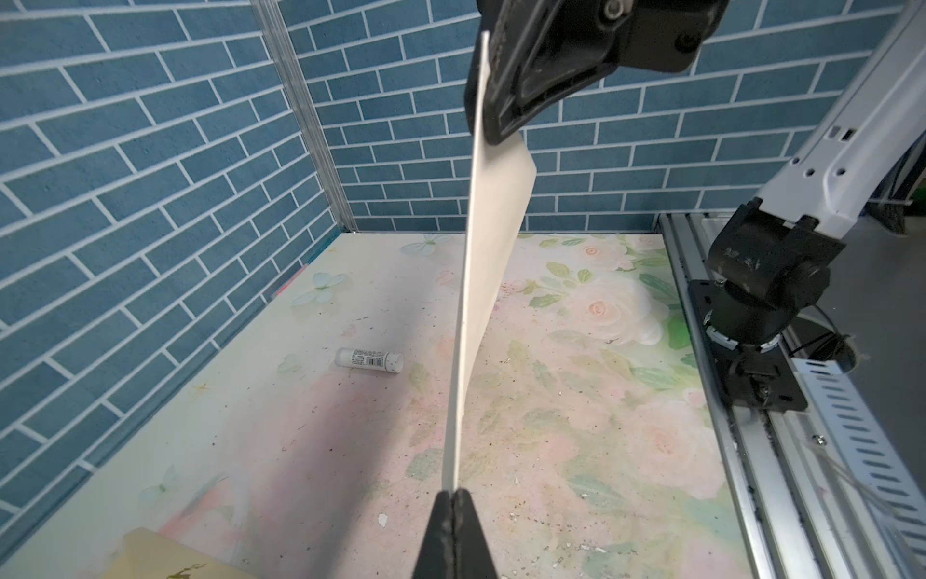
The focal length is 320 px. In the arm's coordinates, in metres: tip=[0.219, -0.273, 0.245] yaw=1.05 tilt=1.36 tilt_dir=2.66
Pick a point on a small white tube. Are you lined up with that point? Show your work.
Small white tube: pixel (348, 358)
Spot straight below the gripper: below the image
Error right in the image ≈ -0.179 m
Error up in the image ≈ 0.288 m
Image right, in the arm's axes = (cos(yaw), sin(yaw)) = (cos(1.05), sin(1.05)) = (0.498, 0.867)
Image up, in the arm's axes = (-sin(yaw), cos(yaw)) = (-0.867, 0.498)
Move = error right × image right + error up × image up = -0.179 × (0.498, 0.867) + 0.288 × (-0.867, 0.498) = (-0.339, -0.012) m
Goal = tip + move = (0.219, -0.273) + (-0.339, -0.012) = (-0.120, -0.285) m
Distance to move = √((-0.339)² + (-0.012)²) = 0.339 m
Lined up (within 0.02 m)? 0.339 ≥ 0.02, so no
